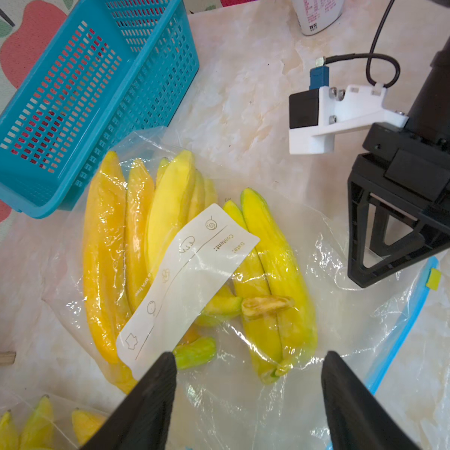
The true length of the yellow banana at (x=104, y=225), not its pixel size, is 16.8 cm.
